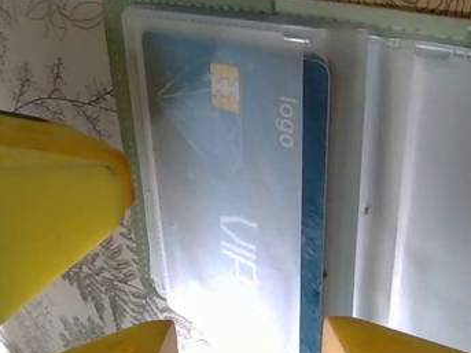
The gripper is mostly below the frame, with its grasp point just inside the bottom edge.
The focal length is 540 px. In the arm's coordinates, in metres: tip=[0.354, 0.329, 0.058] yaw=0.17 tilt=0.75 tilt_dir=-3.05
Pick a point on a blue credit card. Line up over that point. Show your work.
Blue credit card: pixel (238, 113)
Where the gripper would land: (356, 257)
Offset right in the image: about -0.030 m
Offset up in the image: about 0.028 m
Image right, in the arm's axes = (cos(yaw), sin(yaw)) = (cos(0.17), sin(0.17)) = (0.986, 0.169)
Image up, in the arm's axes = (-sin(yaw), cos(yaw)) = (-0.169, 0.986)
Move = offset right * image right + offset up * image up = -0.030 * (0.986, 0.169) + 0.028 * (-0.169, 0.986) = (-0.034, 0.023) m
Goal = tip + move = (0.354, 0.329) + (-0.034, 0.023) = (0.320, 0.352) m
Length of the move = sqrt((-0.034)^2 + 0.023^2) = 0.041 m
Already lined up (within 0.02 m)? 0.041 >= 0.02, so no
